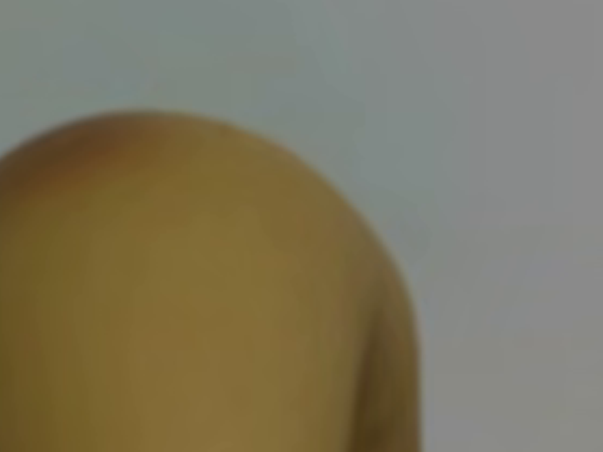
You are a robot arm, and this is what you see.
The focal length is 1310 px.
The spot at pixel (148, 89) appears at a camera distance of 20.6 cm.
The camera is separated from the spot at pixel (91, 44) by 20.9 cm.
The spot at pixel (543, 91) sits 21.4 cm from the camera.
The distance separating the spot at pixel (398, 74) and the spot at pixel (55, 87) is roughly 5.5 cm.
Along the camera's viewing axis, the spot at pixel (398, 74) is 21.1 cm out.
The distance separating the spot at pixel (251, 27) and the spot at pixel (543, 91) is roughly 4.8 cm.
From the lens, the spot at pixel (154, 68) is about 20.8 cm away.
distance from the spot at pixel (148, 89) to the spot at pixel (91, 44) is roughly 1.3 cm
